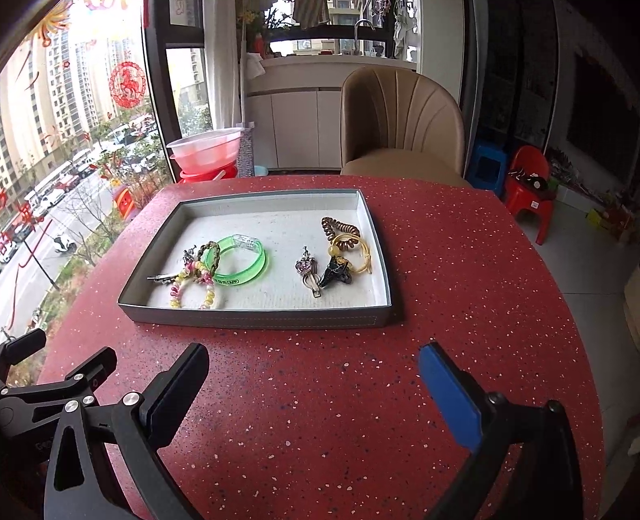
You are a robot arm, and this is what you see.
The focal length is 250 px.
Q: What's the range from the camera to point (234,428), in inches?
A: 6.3 inches
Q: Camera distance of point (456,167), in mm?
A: 829 millimetres
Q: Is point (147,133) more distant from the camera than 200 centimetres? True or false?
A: false
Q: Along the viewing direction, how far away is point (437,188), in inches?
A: 17.7 inches
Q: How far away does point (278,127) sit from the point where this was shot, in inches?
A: 57.6 inches
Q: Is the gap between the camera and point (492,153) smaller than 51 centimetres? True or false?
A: false
